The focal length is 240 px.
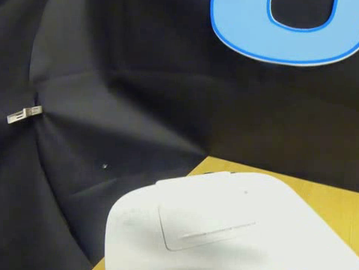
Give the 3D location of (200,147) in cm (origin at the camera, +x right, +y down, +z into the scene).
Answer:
(5.8, 3.8, 64.7)

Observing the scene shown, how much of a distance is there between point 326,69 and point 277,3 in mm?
164

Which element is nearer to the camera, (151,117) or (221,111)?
(221,111)

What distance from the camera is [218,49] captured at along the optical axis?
44.2 centimetres

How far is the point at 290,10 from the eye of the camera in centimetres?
32.7

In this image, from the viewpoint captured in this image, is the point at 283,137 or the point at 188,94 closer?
the point at 283,137

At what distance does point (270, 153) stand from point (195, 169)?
0.22 metres

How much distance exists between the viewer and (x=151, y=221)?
0.24 meters

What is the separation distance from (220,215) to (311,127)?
324mm

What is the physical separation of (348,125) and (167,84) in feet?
1.34

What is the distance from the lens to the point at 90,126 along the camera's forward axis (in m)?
0.66

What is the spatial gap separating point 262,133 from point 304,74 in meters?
0.18

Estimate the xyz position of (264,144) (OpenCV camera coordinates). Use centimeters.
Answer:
(19.6, 2.5, 52.9)

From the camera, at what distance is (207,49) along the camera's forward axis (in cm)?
45.6

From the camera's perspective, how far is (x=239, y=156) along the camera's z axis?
23.32 inches

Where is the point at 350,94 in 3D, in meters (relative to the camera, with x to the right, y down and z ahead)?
(0.293, -0.097, 0.345)

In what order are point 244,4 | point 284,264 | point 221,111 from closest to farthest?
point 284,264 < point 244,4 < point 221,111

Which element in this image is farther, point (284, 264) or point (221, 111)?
point (221, 111)

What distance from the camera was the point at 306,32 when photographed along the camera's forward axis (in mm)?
330

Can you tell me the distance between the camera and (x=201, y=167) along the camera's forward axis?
2.205 ft

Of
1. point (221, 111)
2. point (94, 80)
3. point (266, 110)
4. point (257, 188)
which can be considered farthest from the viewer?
point (94, 80)

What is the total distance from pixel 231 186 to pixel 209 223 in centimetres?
7.2

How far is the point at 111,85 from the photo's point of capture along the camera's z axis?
2.080 feet
